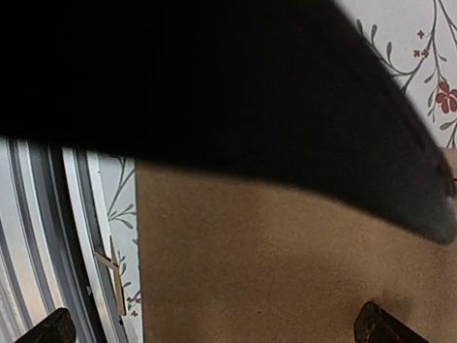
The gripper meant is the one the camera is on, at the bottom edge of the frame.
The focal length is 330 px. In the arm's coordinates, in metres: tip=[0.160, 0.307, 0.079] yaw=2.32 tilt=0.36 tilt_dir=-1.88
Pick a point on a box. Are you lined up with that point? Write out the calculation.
Box: pixel (260, 273)
Going straight down, the gripper lands at: (218, 320)
Gap right in the picture ≈ 0.013 m
Gap up in the picture ≈ 0.017 m
Picture right, in the arm's axes = (cos(yaw), sin(yaw)) = (cos(2.32), sin(2.32)) = (-0.681, 0.732)
Picture up, in the arm's axes = (-sin(yaw), cos(yaw)) = (-0.732, -0.681)
Move = gap right · picture right + gap up · picture up = 0.013 · (-0.681, 0.732) + 0.017 · (-0.732, -0.681) = (-0.021, -0.002) m
New position = tip + move = (0.160, 0.307) + (-0.021, -0.002) = (0.139, 0.305) m
Distance to move = √((-0.021)² + (-0.002)²) = 0.021 m
Lined up (within 0.02 m)? 0.021 ≥ 0.02, so no
